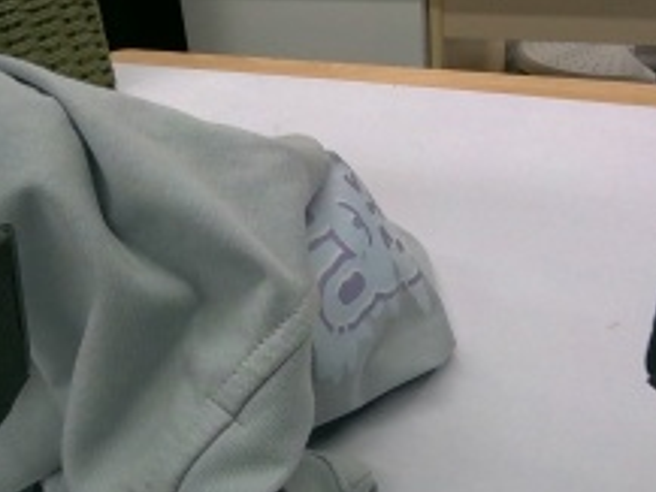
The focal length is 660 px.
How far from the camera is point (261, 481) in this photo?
0.147 metres

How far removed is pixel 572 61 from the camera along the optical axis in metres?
1.715

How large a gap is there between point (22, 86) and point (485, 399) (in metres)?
0.179

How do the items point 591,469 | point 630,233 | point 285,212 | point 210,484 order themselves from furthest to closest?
point 630,233 > point 591,469 > point 285,212 > point 210,484

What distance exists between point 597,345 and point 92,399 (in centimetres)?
18.3

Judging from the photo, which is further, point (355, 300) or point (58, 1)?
point (58, 1)

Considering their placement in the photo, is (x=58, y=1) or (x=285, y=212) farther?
(x=58, y=1)

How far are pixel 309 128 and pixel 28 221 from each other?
30.7cm

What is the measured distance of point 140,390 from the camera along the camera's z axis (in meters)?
0.162

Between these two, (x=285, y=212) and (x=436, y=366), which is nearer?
(x=285, y=212)

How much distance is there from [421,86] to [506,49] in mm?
1320

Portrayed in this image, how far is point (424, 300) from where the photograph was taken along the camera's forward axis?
0.234 metres

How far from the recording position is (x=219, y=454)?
0.487 feet

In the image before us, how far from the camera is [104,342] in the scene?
0.511 ft

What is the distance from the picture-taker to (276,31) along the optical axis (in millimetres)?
1767

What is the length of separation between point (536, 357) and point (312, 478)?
0.378 ft

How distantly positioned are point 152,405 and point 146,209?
49mm

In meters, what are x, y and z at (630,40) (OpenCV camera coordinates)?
(0.623, -0.427, 1.382)

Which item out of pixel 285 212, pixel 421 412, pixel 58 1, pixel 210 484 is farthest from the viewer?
pixel 58 1

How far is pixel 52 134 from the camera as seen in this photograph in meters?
0.161

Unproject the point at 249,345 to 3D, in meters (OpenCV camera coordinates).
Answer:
(-0.019, 0.024, 0.158)

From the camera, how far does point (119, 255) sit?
16.0cm

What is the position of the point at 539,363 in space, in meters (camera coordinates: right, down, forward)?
(0.076, 0.042, 0.247)
